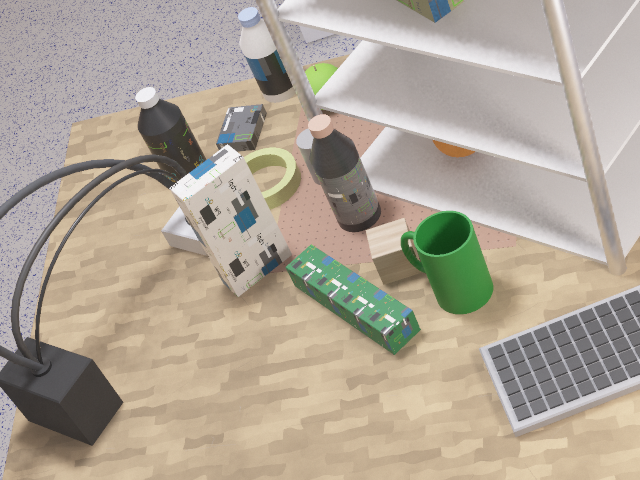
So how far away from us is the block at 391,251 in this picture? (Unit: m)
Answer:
1.69 meters
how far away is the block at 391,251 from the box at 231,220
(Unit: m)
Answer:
0.21 meters
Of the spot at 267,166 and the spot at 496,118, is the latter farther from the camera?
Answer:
no
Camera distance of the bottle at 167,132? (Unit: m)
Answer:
1.90 meters
